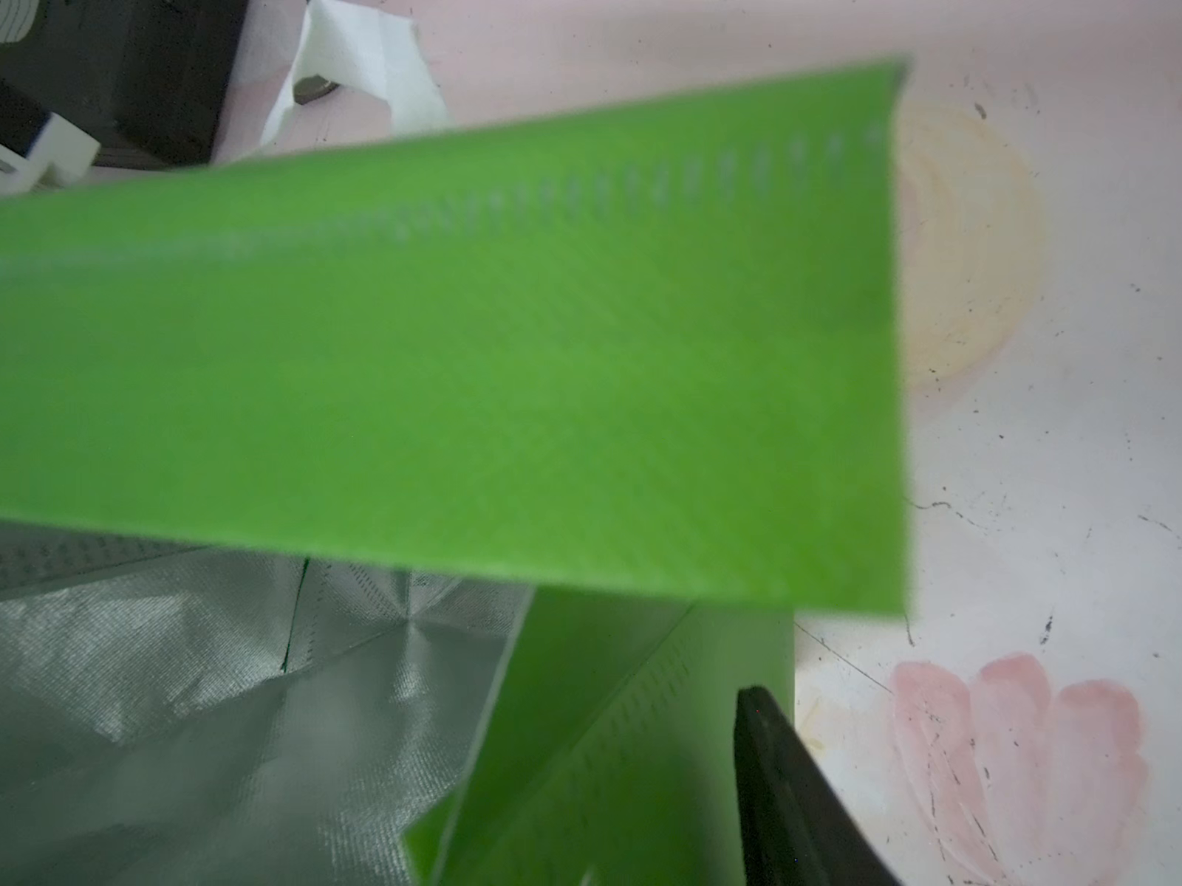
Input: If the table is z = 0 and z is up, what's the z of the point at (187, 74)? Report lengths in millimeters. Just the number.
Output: 34
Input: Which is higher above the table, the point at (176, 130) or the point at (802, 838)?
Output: point at (802, 838)
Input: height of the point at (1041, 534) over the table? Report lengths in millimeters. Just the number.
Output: 0
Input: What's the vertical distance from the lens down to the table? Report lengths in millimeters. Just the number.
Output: 284
